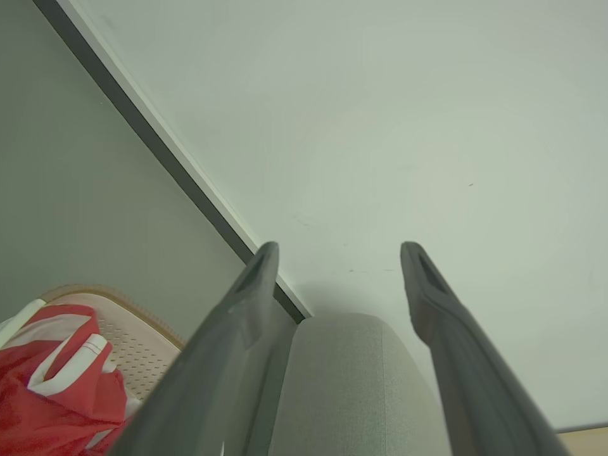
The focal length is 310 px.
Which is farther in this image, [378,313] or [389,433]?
[378,313]

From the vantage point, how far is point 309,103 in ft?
1.880

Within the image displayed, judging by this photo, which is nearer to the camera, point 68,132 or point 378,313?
point 68,132

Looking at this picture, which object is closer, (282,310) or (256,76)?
(256,76)

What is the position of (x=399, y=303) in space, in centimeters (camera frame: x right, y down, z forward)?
(25.6, 20.1, 79.5)

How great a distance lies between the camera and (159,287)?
0.607m

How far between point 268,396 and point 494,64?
83.0 centimetres

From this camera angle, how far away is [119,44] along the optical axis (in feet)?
1.895

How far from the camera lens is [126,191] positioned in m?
0.620

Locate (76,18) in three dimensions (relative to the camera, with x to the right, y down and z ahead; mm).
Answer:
(-393, -364, 562)

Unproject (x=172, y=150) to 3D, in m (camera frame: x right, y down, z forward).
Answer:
(-0.268, -0.160, 0.670)

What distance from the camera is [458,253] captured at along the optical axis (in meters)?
0.676

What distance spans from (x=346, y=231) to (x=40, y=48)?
65.2 cm

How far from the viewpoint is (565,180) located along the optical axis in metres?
0.532

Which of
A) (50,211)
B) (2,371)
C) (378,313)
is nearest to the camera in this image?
(2,371)

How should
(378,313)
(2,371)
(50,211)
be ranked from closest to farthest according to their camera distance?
1. (2,371)
2. (50,211)
3. (378,313)

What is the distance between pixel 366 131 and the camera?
0.580 metres

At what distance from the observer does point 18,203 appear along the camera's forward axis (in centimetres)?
45.5

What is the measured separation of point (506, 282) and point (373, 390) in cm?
39.7

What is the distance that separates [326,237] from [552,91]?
51.2 cm

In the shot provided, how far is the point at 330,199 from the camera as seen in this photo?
0.670m

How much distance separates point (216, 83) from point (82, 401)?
51.6cm

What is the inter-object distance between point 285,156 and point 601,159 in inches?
23.54
